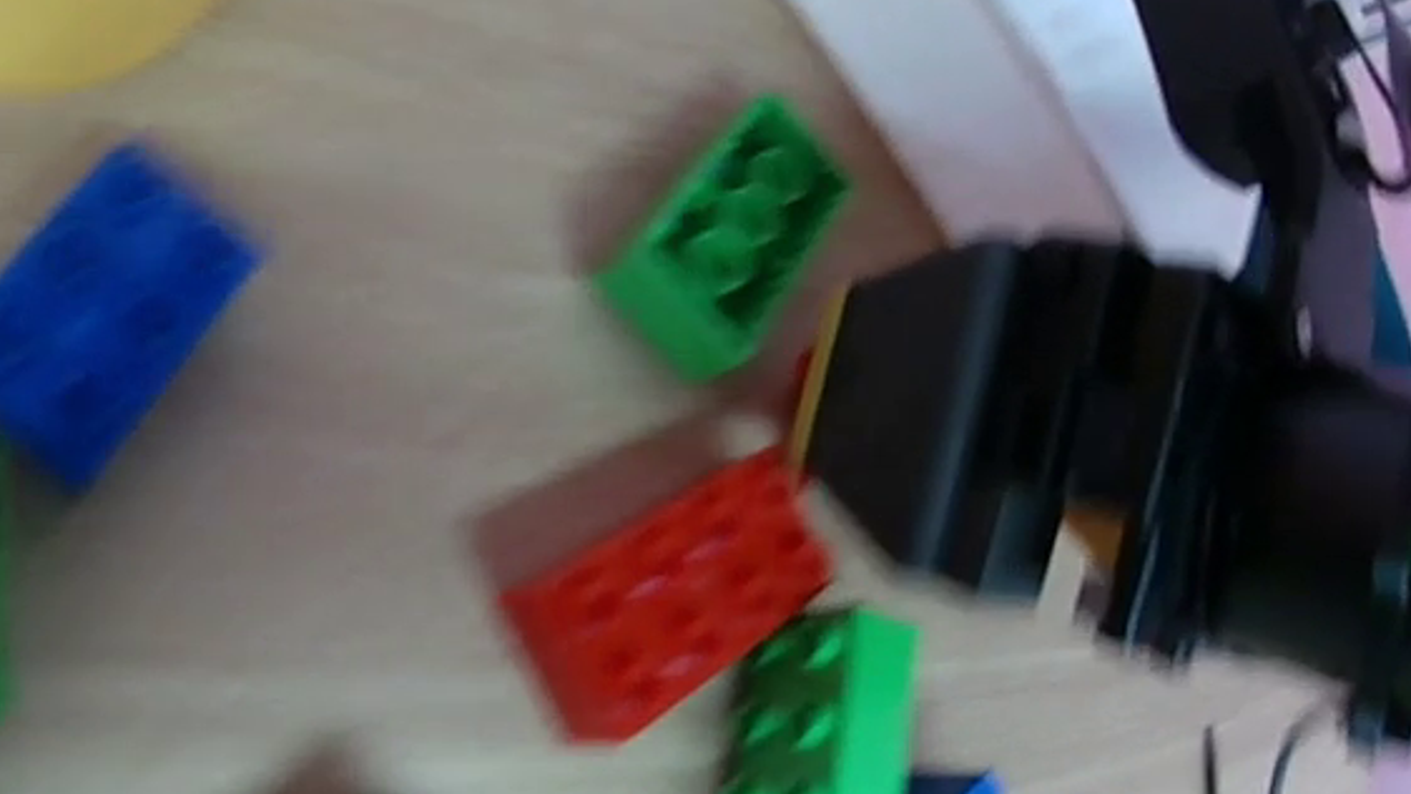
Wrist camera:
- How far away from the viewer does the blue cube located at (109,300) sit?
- 14.1 centimeters
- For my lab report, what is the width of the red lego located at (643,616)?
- 3.2 centimeters
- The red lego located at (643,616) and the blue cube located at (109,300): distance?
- 10.5 centimeters
